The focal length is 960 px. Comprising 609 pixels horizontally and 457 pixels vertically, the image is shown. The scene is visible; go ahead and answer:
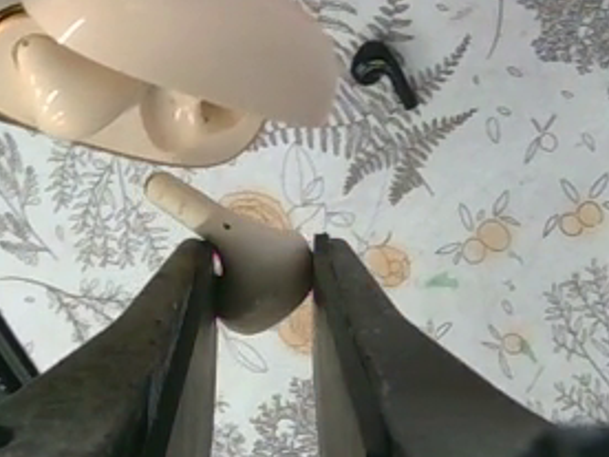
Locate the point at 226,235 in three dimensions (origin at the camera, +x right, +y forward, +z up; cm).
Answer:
(-1.2, 14.2, -0.1)

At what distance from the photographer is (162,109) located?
14.9cm

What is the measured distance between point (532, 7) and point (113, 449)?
32.2 cm

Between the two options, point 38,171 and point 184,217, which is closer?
point 184,217

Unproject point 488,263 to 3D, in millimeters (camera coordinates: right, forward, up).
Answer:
(72, 379, -13)

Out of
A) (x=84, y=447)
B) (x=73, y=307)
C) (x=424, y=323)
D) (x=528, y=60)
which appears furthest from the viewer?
(x=73, y=307)

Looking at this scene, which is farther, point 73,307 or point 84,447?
point 73,307

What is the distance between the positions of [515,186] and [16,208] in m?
0.21

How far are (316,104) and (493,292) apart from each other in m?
0.25

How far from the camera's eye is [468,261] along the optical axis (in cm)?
38.1

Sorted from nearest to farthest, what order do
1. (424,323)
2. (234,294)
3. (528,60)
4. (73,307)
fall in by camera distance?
1. (234,294)
2. (528,60)
3. (424,323)
4. (73,307)

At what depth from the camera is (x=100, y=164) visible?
0.40 meters

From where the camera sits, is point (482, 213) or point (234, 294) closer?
point (234, 294)

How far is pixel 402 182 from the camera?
0.38m

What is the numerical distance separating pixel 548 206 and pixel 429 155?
49 millimetres

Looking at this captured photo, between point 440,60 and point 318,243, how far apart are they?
23.8 centimetres

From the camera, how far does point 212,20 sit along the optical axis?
129mm

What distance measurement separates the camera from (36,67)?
136 millimetres

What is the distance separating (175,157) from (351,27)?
0.23m

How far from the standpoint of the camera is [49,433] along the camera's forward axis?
0.07 m

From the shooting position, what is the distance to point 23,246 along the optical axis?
41.6 cm

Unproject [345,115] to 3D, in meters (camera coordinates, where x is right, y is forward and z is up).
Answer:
(0.016, 0.381, 0.045)

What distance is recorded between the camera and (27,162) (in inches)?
16.13
